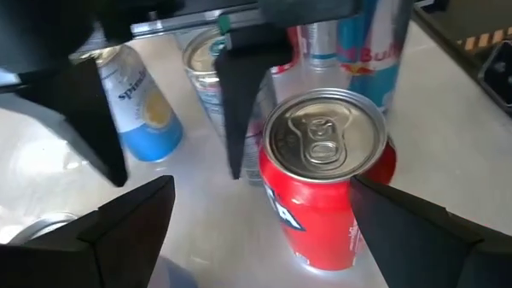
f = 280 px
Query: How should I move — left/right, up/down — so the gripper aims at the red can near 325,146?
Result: The sideways and vertical offset from the gripper's axis to the red can near 325,146 is 3 cm to the right and 1 cm up.
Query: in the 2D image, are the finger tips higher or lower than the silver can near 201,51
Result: The finger tips are lower in the 2D image.
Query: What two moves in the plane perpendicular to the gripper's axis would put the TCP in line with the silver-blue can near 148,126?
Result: The alignment correction needed for the silver-blue can near 148,126 in the tool frame is 10 cm to the left and 2 cm down.
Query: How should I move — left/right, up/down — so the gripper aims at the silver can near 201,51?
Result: The sideways and vertical offset from the gripper's axis to the silver can near 201,51 is 4 cm to the left and 5 cm up.
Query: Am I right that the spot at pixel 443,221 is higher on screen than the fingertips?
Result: No.
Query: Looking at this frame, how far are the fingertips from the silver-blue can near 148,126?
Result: Measured from the fingertips, the silver-blue can near 148,126 is 19 cm away.
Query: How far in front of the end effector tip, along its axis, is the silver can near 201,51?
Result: For the fingertips to be even with the silver can near 201,51, the arm must advance 9 cm.
